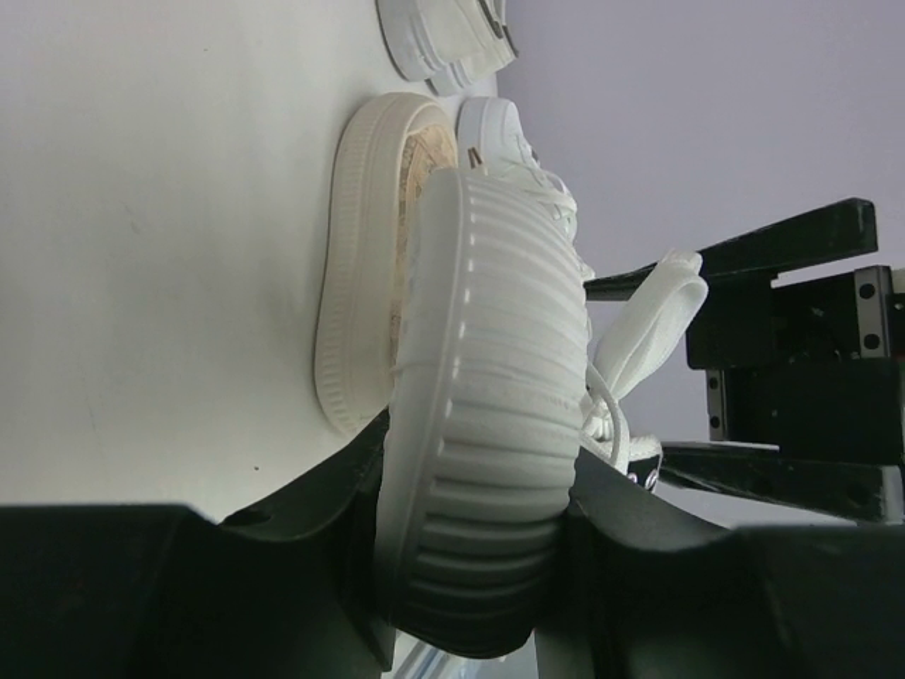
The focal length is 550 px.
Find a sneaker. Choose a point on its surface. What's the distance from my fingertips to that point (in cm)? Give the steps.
Where the fingertips would meet: at (463, 411), depth ≈ 14.9 cm
Sneaker: at (429, 34), depth ≈ 42.7 cm
Ahead = object depth − fingertip depth = 42.7 − 14.9 = 27.8 cm
Right of the fingertips ≈ -2.5 cm
Down from the fingertips ≈ -25.7 cm
Distance = √(ahead² + right² + down²) = √(27.8² + (-2.5)² + (-25.7)²) = 37.9 cm
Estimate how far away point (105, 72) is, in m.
0.201
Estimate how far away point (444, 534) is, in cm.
6.3
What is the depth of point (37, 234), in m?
0.174
